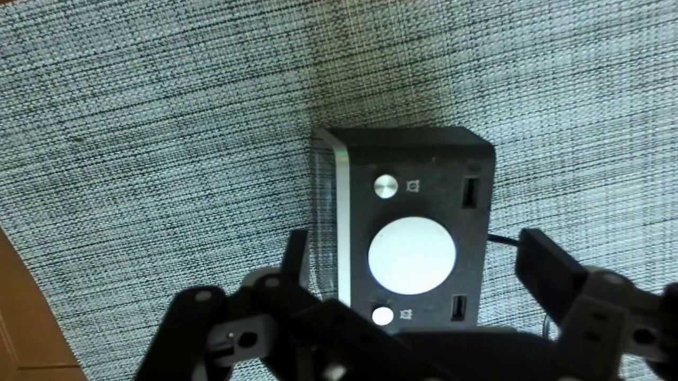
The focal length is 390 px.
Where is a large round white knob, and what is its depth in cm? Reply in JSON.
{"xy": [412, 255], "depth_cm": 17.7}
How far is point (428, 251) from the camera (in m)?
0.176
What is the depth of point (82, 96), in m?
0.217
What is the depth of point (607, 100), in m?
0.222
